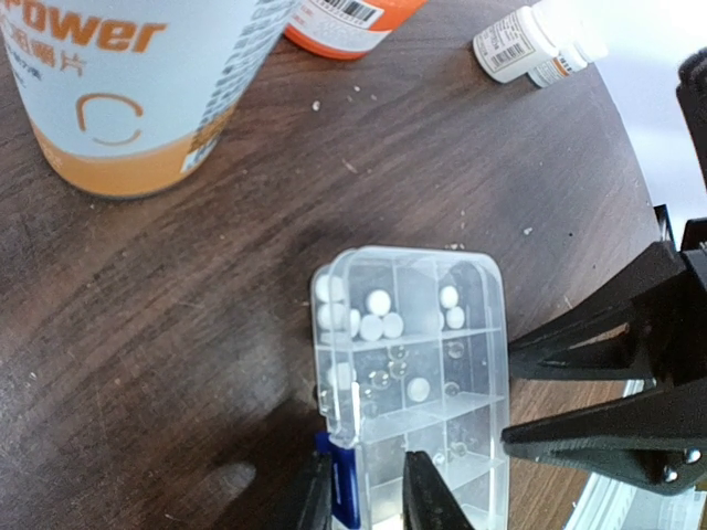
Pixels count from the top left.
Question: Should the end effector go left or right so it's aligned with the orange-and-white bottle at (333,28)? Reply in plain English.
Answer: Pretty sure it's left.

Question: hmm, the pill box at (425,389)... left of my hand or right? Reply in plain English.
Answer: Easy: right.

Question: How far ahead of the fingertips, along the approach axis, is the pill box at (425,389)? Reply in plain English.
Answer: 0.034 metres.

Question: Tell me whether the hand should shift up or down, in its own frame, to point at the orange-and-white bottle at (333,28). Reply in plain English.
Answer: The gripper should go up.

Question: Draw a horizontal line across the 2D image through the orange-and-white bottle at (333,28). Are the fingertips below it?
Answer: Yes.

